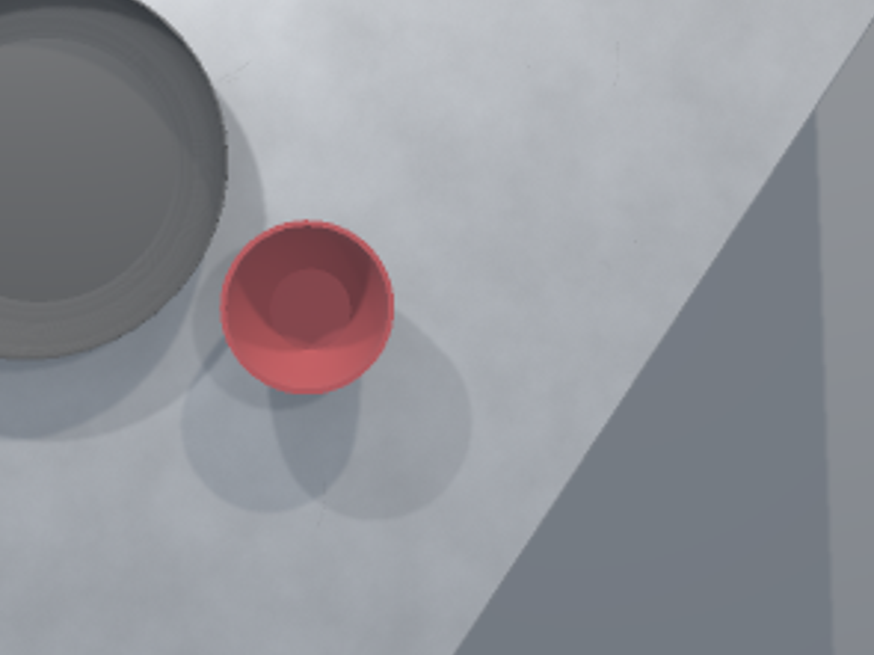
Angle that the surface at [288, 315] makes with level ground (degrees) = 1°
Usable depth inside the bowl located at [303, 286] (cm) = 4.0 cm
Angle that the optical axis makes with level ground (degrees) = 87°
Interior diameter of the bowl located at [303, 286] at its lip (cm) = 10.6 cm
